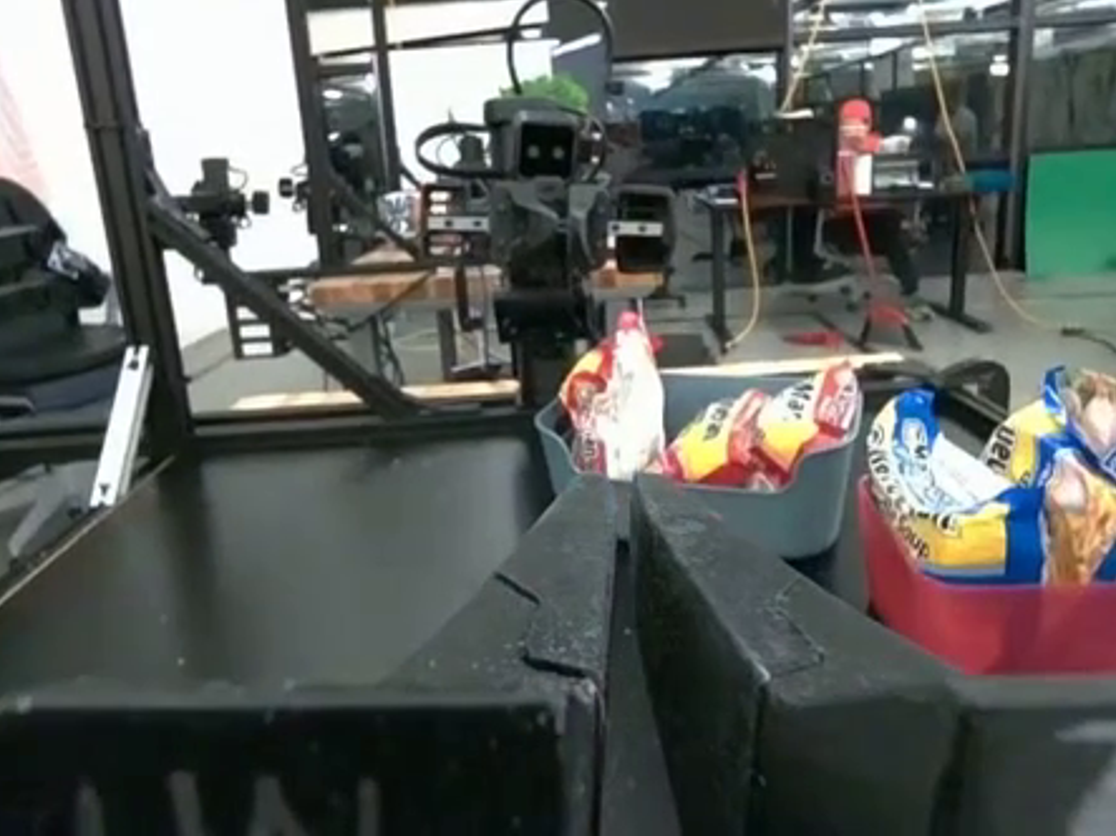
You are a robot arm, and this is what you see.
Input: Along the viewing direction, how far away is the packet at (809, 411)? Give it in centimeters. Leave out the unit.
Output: 50.1
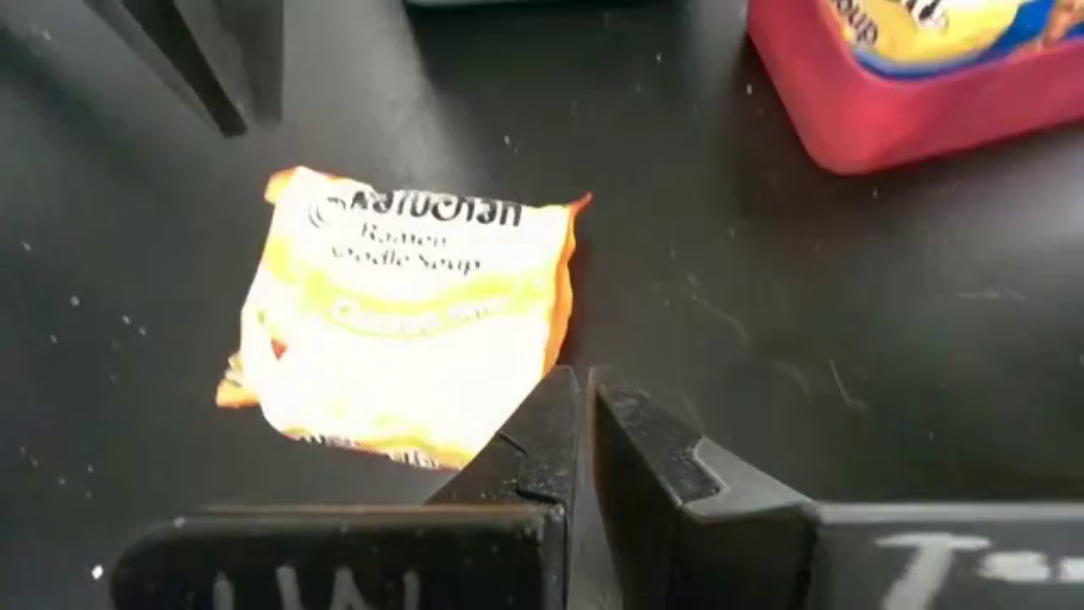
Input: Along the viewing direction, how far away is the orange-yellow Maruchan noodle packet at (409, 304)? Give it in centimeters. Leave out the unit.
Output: 21.6
